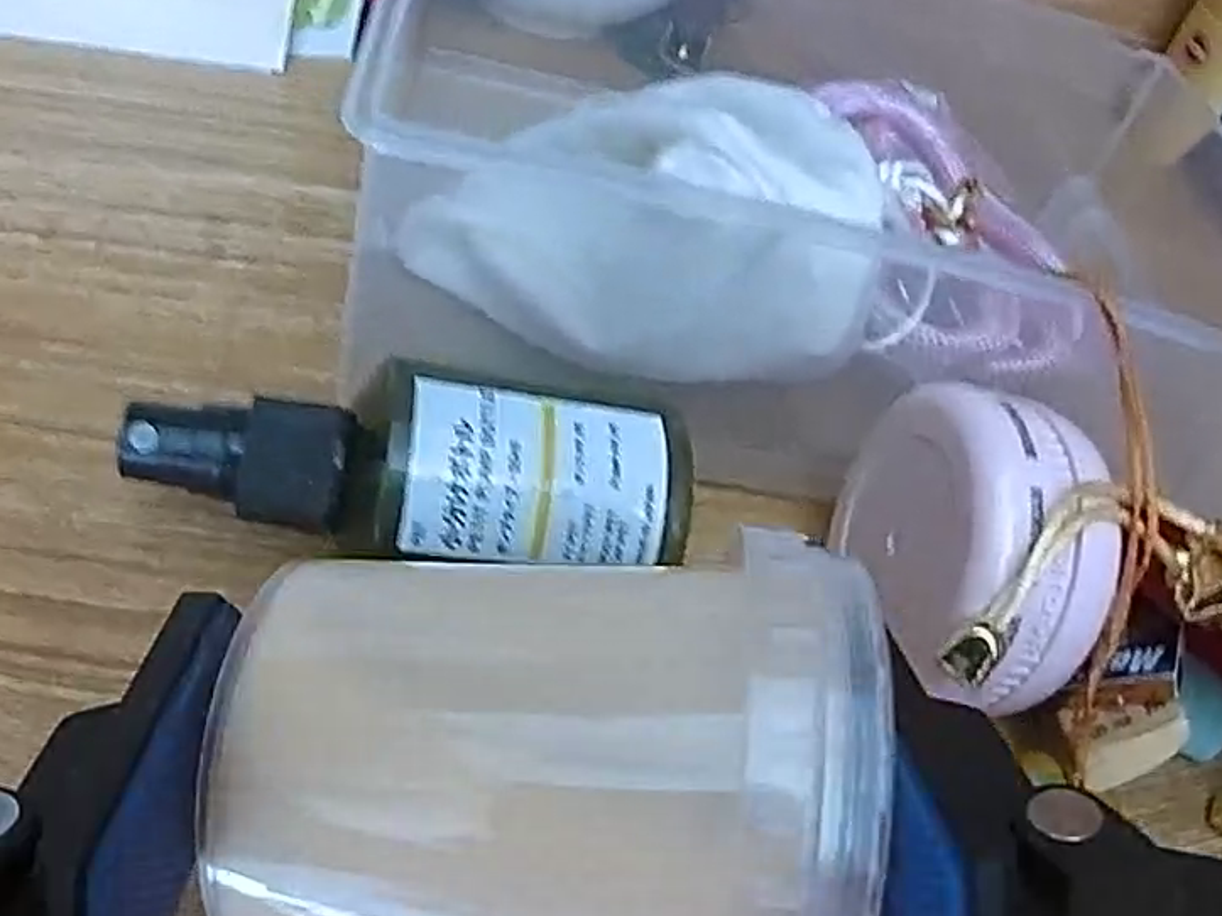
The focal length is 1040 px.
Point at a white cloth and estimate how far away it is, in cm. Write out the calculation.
Location: (597, 262)
Endpoints: (399, 229), (879, 229)
Size in pixels = 879 - 399 = 480 px
Actual size ≈ 8.1 cm
Depth = focal length · actual size / size in pixels = 1040 · 8.1 / 480 = 17.6 cm
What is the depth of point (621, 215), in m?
0.167
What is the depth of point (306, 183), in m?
0.259
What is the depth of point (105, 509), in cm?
18.0
